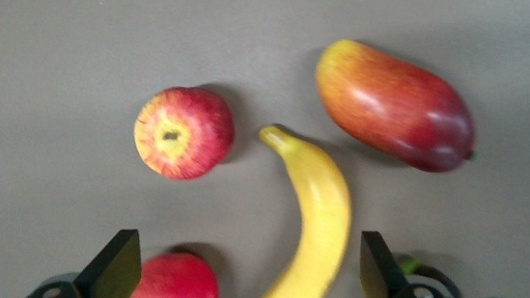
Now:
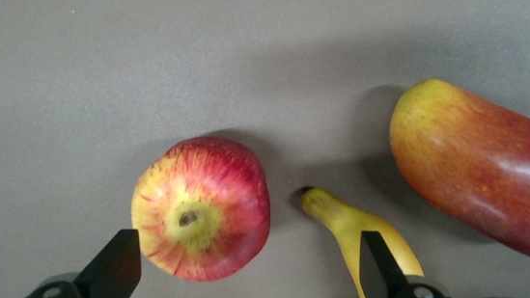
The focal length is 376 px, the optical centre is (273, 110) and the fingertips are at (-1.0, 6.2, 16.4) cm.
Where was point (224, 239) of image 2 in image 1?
[191, 149]
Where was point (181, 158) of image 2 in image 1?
[163, 96]
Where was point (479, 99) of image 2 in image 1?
[374, 52]
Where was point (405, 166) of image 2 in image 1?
[323, 102]
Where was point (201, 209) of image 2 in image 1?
[177, 129]
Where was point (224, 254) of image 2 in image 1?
[192, 158]
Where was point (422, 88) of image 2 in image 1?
[332, 45]
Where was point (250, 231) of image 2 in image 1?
[208, 144]
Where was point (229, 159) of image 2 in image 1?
[195, 96]
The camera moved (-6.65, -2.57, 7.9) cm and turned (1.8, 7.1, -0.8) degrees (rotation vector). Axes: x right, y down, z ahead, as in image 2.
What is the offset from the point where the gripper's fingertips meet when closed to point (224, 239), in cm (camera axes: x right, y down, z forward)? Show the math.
Match in image 1: (191, 149)
Lens distortion: small
Without the rotation = (191, 149) rotated by (-1.8, -7.1, 0.8) degrees = (139, 161)
Parallax in x = 139 - 224 = -85 px
Pixels from centre = 139 - 273 = -134 px
Depth = (focal length × move right - pixels from centre × move ahead) / parallax = (376 × (-6.65) - (-134) × 7.9) / (-85) = (-2500.4 - (-1058.6)) / (-85) = -1441.8 / (-85) = 17.0 cm
Right of the camera = (x - centre x) × depth / focal length = (224 - 273) × 17.0 / 376 = -2.2 cm
Down from the camera = (y - centre y) × depth / focal length = (239 - 110) × 17.0 / 376 = 5.8 cm
Offset = (right, down, depth) - fingertips = (-2.2, 5.8, 17.0) - (-1.0, 6.2, 16.4) = (-1.2, -0.4, 0.6) cm
Between the fingers? maybe
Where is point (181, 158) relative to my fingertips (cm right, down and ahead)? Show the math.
Match in image 1: (163, 96)
Lens distortion: small
Without the rotation = (163, 96) rotated by (-1.8, -7.1, 0.8) degrees = (110, 106)
Parallax in x = 110 - 181 = -71 px
Pixels from centre = 110 - 273 = -163 px
Depth = (focal length × move right - pixels from centre × move ahead) / parallax = (376 × (-6.65) - (-163) × 7.9) / (-71) = (-2500.4 - (-1287.7)) / (-71) = -1212.7 / (-71) = 17.1 cm
Right of the camera = (x - centre x) × depth / focal length = (181 - 273) × 17.1 / 376 = -4.2 cm
Down from the camera = (y - centre y) × depth / focal length = (158 - 110) × 17.1 / 376 = 2.2 cm
Offset = (right, down, depth) - fingertips = (-4.2, 2.2, 17.1) - (-1.0, 6.2, 16.4) = (-3.2, -4.0, 0.7) cm
Between the fingers? no
